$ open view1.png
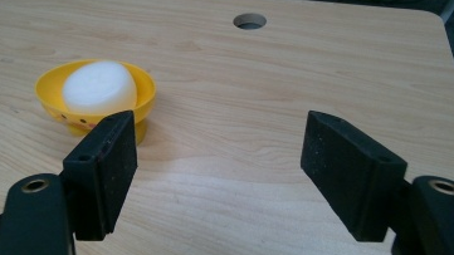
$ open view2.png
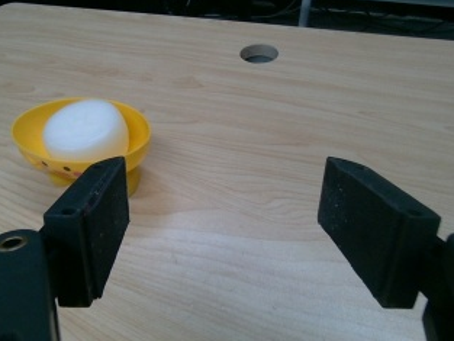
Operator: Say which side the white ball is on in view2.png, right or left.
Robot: Left.
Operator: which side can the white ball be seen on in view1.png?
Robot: Left.
